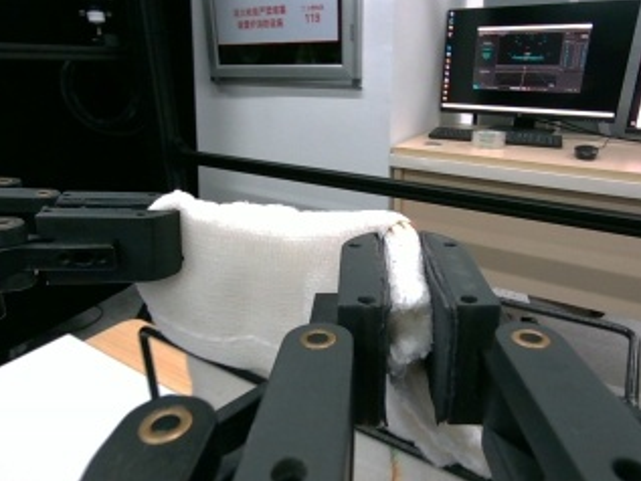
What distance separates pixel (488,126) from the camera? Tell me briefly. 5.6 ft or so.
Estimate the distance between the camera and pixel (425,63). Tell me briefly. 4.9 ft, roughly.
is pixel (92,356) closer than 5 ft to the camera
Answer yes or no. yes
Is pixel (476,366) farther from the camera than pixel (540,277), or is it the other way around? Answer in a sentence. That would be pixel (540,277).
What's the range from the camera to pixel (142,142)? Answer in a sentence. Its depth is about 5.3 ft.
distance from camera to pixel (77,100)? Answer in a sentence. The depth is 4.7 ft.
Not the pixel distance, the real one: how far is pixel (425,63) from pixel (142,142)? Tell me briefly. Around 3.4 ft.
